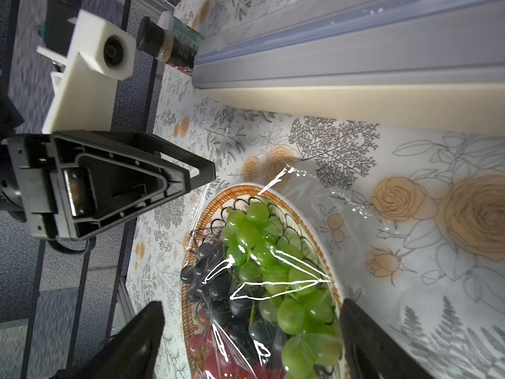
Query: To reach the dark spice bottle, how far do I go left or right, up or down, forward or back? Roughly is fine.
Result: 13cm to the left, 13cm up and 29cm forward in the hand's frame.
